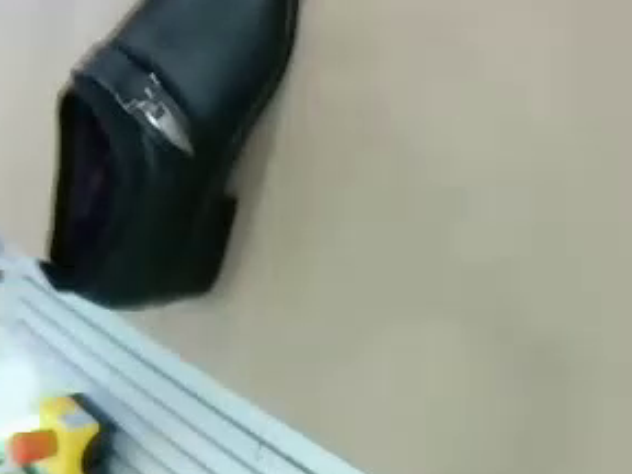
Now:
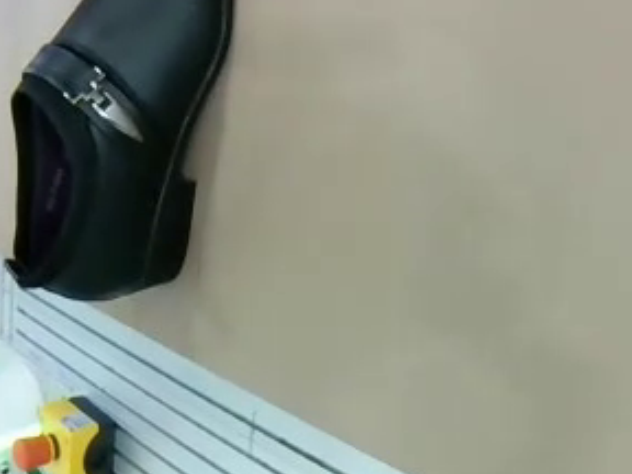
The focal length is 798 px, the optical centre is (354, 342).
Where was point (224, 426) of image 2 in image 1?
[231, 439]
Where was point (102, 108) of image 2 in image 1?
[154, 117]
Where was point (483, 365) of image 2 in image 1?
[527, 415]
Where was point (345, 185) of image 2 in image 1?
[399, 221]
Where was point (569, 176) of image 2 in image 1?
out of view
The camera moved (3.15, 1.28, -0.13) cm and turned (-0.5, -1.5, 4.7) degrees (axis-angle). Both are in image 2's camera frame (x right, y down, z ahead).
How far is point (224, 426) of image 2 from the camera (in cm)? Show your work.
In image 1: (231, 439)
Lens distortion: small
With the camera's turn undone = (231, 439) rotated by (0.5, 1.5, -4.7) degrees = (260, 440)
Shift in x = 260 − 224 = 36 px
Pixels from centre = 260 − 354 = -94 px
Depth = (focal length × move right − pixels from centre × move ahead) / shift = (798 × 3.15 − (-94) × (-0.13)) / 36 = (2513.7 − 12.22) / 36 = 2501.48 / 36 = 69.5 cm
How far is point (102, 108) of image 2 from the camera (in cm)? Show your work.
In image 1: (154, 117)
Lens distortion: too large to triangulate
Depth ≈ 39.6 cm
